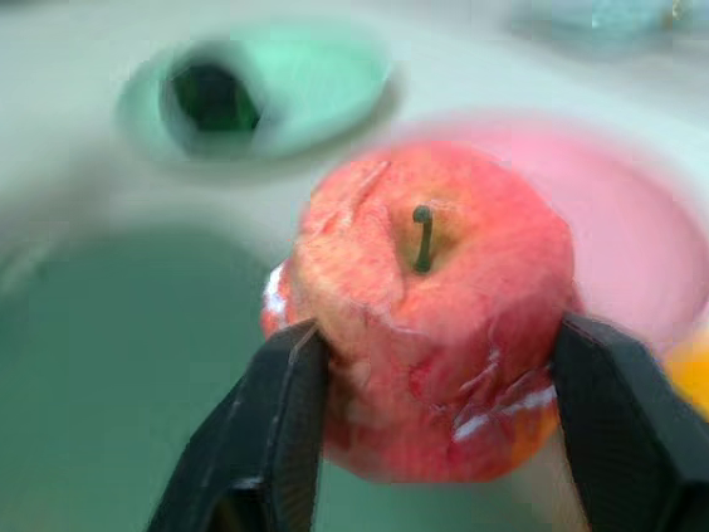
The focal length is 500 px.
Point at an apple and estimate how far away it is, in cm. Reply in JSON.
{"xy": [429, 264], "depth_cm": 9.5}
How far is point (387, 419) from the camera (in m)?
0.09
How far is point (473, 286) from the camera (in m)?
0.09
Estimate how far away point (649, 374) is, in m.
0.07
